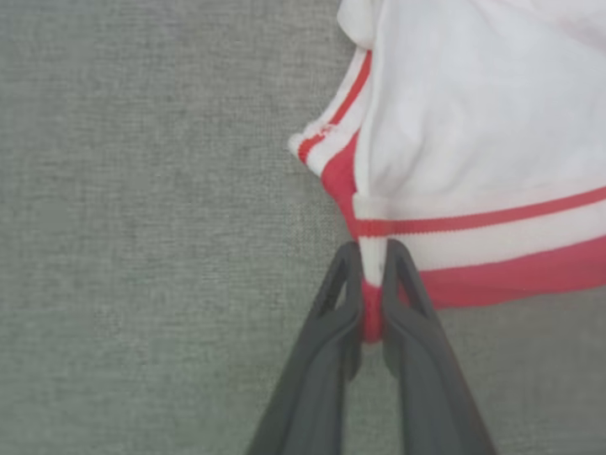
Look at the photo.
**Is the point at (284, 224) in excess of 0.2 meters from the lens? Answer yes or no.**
No

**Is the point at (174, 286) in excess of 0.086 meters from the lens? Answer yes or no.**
Yes

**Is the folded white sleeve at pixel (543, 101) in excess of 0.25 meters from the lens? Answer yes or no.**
No

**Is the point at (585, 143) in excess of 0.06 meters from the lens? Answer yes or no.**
Yes

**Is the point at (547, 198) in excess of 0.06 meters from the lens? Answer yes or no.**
Yes

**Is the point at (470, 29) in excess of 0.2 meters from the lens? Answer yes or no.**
No

